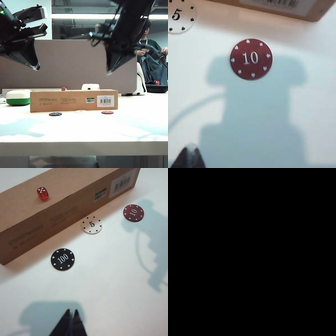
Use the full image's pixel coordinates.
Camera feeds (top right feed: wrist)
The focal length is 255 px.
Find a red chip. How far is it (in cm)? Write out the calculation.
Position in the image: (250, 58)
Edge pixels: (229, 59), (272, 59)
Apparent size = 272 - 229 = 43 px
Physical size ~ 4.0 cm
Distance = focal length * physical size / apparent size = 255 * 4.0 / 43 = 23.7 cm
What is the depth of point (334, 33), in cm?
23.6
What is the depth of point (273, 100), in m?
0.228
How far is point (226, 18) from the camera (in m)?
0.247
